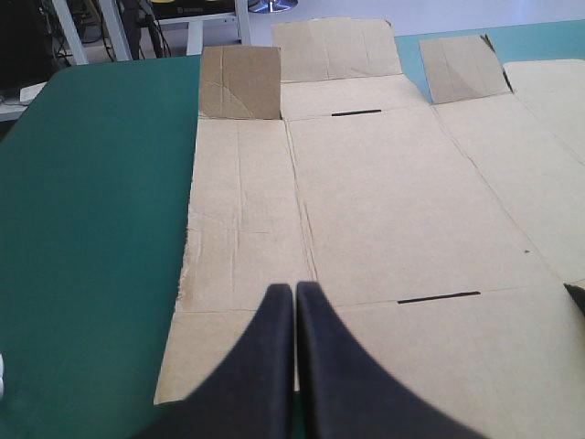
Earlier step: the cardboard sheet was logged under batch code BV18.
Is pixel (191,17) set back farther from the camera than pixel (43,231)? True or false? true
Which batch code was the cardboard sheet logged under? BV18
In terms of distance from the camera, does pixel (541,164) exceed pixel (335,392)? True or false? true
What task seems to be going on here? The robot seems to be getting ready to fold flat cardboard into a box.
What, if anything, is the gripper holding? Nothing that can be seen.
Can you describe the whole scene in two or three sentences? A flattened piece of brown cardboard with fold lines and slots lies on a dark green surface. A dark gripper part reaches in from the bottom edge of the photo. Metal legs, cables and other equipment can be seen in the background.
